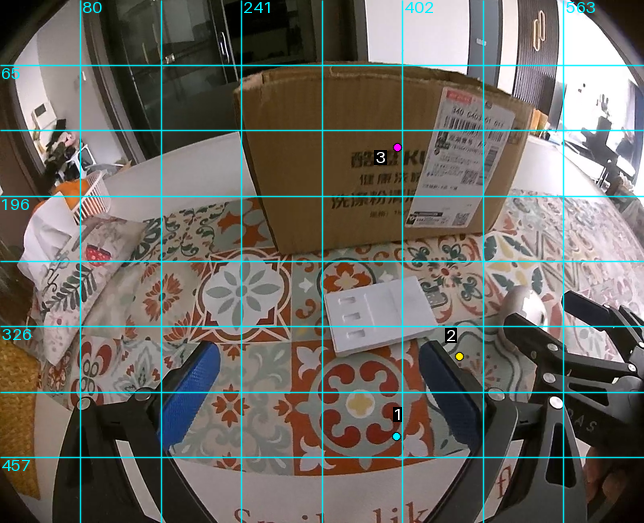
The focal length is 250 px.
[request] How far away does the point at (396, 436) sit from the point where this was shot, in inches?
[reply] roughly 5.2 in
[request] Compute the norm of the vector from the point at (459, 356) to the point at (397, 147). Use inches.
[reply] roughly 6.3 in
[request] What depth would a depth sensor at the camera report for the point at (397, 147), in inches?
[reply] roughly 5.8 in
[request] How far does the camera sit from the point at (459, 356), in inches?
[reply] roughly 6.3 in
